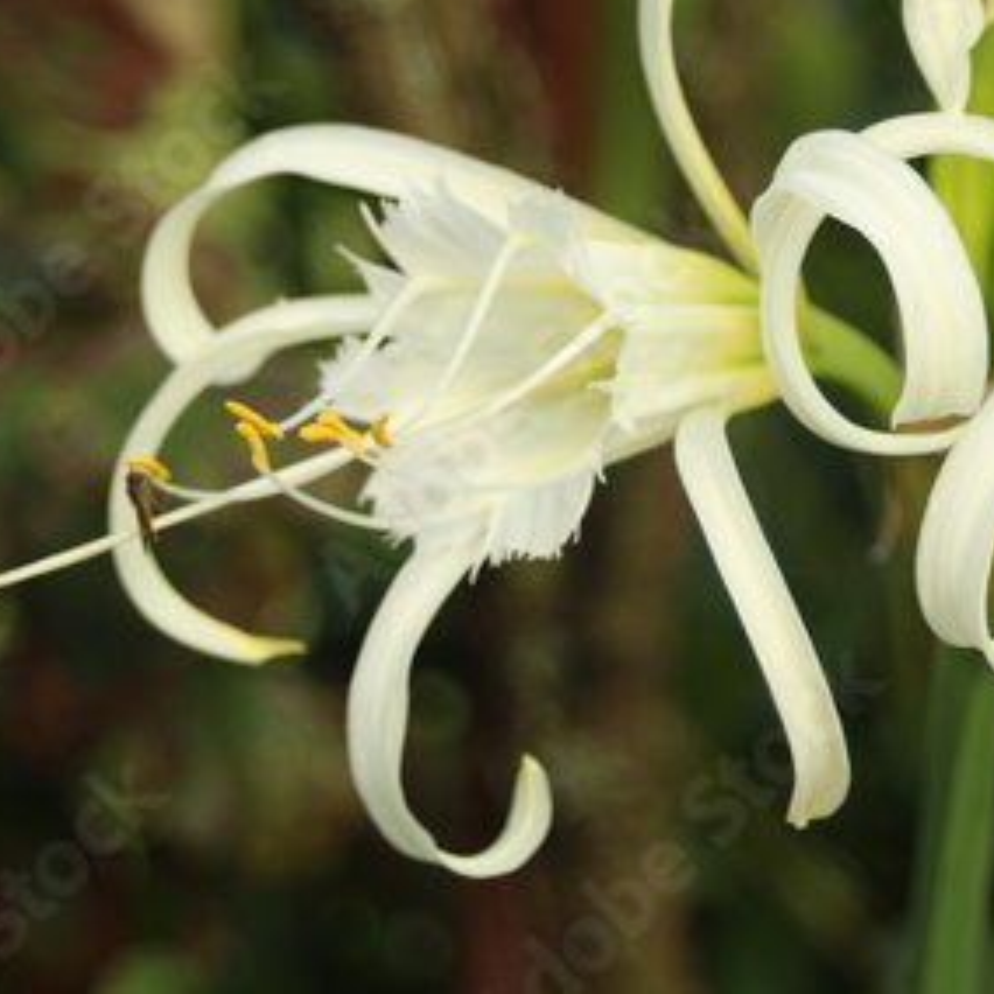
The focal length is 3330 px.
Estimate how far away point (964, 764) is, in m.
0.38
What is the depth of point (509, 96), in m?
0.50
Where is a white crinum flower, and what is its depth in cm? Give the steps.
Position in the image: (474, 428)
Edges: (152, 253), (838, 722)
Span in the image = sqrt((838 - 152)^2 + (722 - 253)^2) = 831 px
Real span ≈ 9.3 cm
Depth = focal length * real span / span in the image = 3330 * 9.3 / 831 = 37.3 cm
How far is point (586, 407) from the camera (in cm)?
37.9
